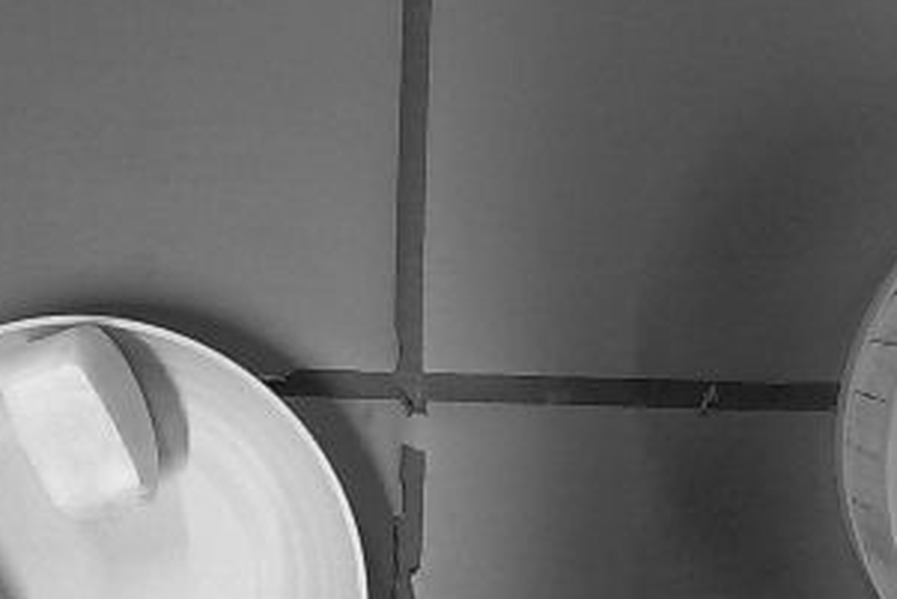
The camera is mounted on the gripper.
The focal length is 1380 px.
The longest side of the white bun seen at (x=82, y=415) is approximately 6.4 centimeters.
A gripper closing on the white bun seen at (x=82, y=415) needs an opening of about 4.5 centimeters.
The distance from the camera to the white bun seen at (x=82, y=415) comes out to 46.8 centimeters.
